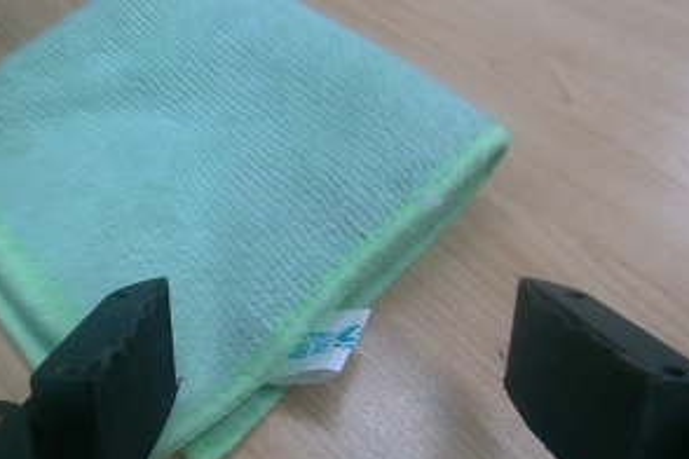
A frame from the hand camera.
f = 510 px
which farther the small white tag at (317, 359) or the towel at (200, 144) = the towel
